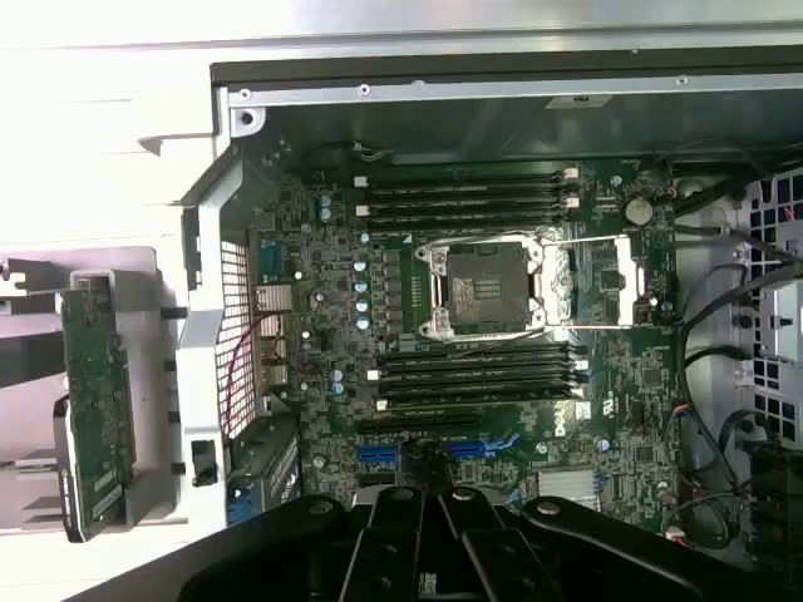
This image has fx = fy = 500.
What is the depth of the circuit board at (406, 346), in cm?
36.6
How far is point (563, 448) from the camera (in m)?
0.366
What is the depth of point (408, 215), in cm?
35.6
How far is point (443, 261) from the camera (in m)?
0.357
